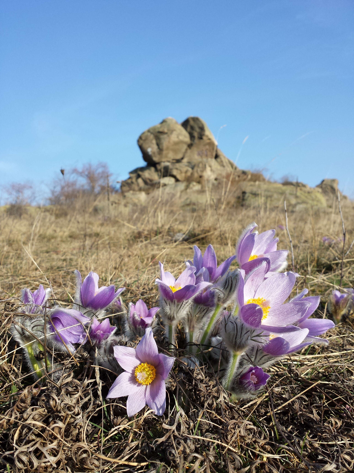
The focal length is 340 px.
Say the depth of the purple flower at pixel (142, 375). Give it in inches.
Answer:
9.4
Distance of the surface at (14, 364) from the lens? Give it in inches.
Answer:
11.3
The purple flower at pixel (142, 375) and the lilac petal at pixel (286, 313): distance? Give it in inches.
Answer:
4.3
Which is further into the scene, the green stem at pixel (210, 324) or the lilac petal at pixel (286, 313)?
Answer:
green stem
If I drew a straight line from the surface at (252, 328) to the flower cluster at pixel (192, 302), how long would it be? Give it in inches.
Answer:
2.6
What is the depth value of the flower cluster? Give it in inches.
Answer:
11.0
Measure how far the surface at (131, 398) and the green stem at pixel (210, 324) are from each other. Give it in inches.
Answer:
3.4
